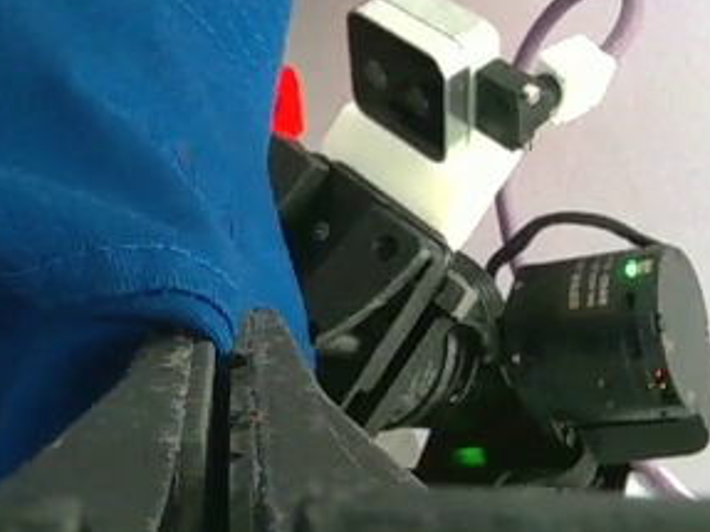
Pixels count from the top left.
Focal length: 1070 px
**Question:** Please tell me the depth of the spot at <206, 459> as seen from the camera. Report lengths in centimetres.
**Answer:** The spot at <206, 459> appears at a camera distance of 9.3 centimeters.

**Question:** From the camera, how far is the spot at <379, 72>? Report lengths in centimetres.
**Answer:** Along the camera's viewing axis, the spot at <379, 72> is 31.4 centimeters out.

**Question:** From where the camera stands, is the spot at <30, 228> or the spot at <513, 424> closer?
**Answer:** Of the spot at <30, 228> and the spot at <513, 424>, the shallower in depth is the spot at <30, 228>.

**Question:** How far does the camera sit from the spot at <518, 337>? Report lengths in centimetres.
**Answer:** From the viewpoint of this photo, the spot at <518, 337> is 36.5 centimeters away.

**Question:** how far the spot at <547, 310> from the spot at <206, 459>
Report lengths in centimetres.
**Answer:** A straight line from the spot at <547, 310> to the spot at <206, 459> would be 27.9 centimeters long.

